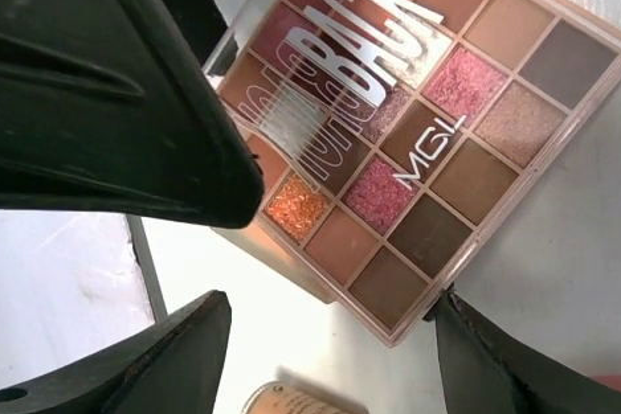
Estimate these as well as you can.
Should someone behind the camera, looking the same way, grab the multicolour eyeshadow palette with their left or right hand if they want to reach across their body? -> Left
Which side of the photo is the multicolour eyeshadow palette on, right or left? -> Right
